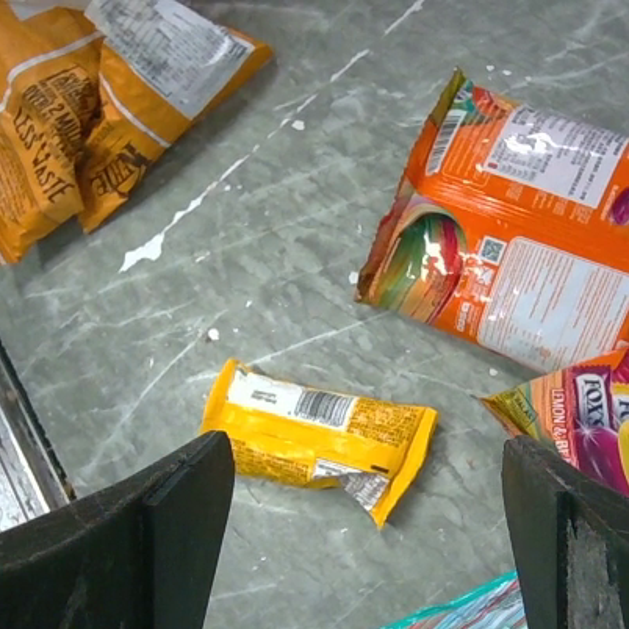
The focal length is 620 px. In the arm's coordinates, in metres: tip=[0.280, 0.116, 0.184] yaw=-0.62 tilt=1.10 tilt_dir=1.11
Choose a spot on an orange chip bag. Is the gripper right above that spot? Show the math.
Orange chip bag: pixel (529, 233)
Where the gripper would land: (485, 469)
Error right in the image ≈ 0.029 m
Error up in the image ≈ 0.109 m
Image right, in the arm's axes = (cos(yaw), sin(yaw)) = (cos(-0.62), sin(-0.62)) = (0.814, -0.581)
Image up, in the arm's axes = (-sin(yaw), cos(yaw)) = (0.581, 0.814)
Move = error right · image right + error up · image up = 0.029 · (0.814, -0.581) + 0.109 · (0.581, 0.814) = (0.087, 0.072) m
Target = tip + move = (0.280, 0.116) + (0.087, 0.072) = (0.367, 0.188) m
Distance to move = √(0.087² + 0.072²) = 0.113 m
Lined up (within 0.02 m)? 0.113 ≥ 0.02, so no
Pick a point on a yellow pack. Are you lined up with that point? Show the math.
Yellow pack: pixel (301, 437)
Where the gripper would land: (485, 469)
Error right in the image ≈ -0.093 m
Error up in the image ≈ 0.016 m
Image right, in the arm's axes = (cos(yaw), sin(yaw)) = (cos(-0.62), sin(-0.62)) = (0.814, -0.581)
Image up, in the arm's axes = (-sin(yaw), cos(yaw)) = (0.581, 0.814)
Move = error right · image right + error up · image up = -0.093 · (0.814, -0.581) + 0.016 · (0.581, 0.814) = (-0.066, 0.067) m
Target = tip + move = (0.280, 0.116) + (-0.066, 0.067) = (0.214, 0.183) m
Distance to move = √((-0.066)² + 0.067²) = 0.094 m
Lined up (within 0.02 m)? 0.094 ≥ 0.02, so no
